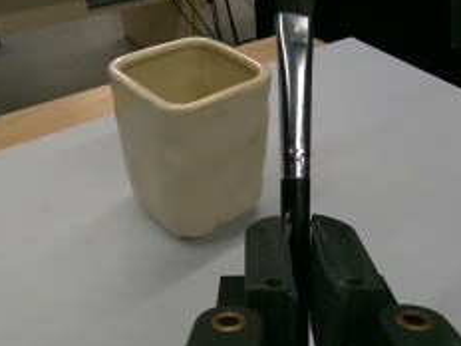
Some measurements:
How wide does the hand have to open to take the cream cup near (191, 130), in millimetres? That'd be about 95 millimetres.
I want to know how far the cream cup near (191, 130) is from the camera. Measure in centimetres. The camera is 23.8 centimetres from the cream cup near (191, 130).
